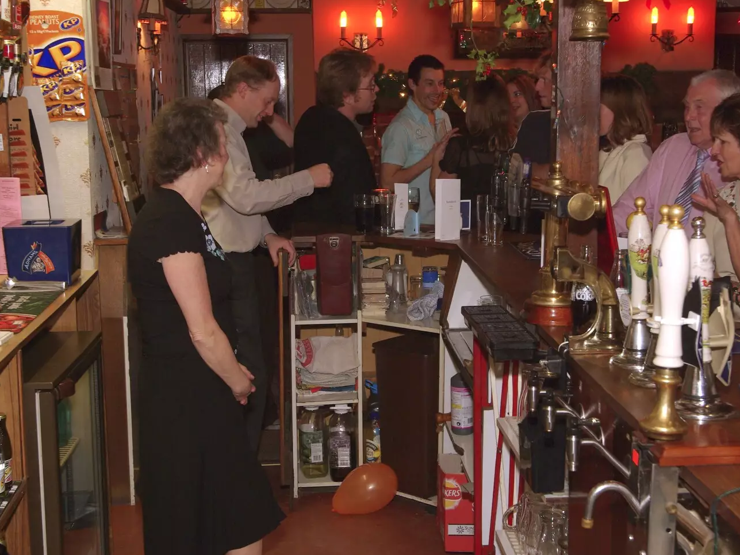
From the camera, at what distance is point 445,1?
8220 millimetres

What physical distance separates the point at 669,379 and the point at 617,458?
0.39 metres

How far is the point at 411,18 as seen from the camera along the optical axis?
30.7 ft

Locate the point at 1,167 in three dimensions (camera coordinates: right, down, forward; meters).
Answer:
(-1.40, -0.42, 3.41)

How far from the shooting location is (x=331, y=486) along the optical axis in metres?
4.35

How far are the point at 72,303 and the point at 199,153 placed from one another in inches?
41.7

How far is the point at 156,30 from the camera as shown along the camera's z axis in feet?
21.0

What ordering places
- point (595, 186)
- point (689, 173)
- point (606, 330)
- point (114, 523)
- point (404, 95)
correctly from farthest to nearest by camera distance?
point (404, 95)
point (114, 523)
point (689, 173)
point (595, 186)
point (606, 330)

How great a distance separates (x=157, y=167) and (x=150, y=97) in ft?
12.7

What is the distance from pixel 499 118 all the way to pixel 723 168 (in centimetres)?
189

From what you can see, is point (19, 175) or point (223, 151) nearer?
point (223, 151)

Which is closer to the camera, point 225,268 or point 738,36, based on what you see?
point 225,268

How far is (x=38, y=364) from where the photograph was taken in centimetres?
284

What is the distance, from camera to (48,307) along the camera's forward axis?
2943 mm

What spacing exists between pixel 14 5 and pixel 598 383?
265cm

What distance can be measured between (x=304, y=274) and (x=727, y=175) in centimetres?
204

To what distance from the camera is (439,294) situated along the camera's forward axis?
420 centimetres

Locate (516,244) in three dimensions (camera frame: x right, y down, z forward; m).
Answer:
(0.64, -0.15, 3.90)

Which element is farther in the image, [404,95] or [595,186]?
[404,95]

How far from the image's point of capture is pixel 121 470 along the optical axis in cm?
428

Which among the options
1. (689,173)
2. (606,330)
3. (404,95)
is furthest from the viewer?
(404,95)

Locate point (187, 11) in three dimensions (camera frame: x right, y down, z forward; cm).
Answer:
(-174, -253, 849)

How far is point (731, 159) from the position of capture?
9.41 ft
